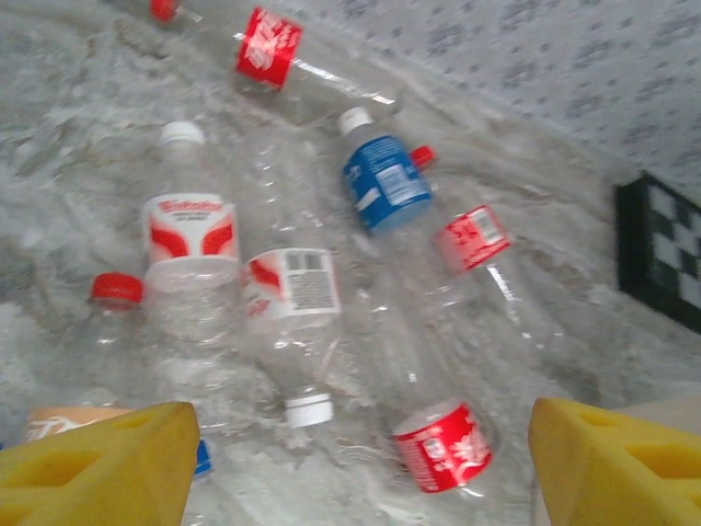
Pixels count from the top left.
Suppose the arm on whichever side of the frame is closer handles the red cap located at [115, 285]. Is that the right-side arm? no
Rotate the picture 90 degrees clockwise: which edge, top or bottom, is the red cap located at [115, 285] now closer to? top
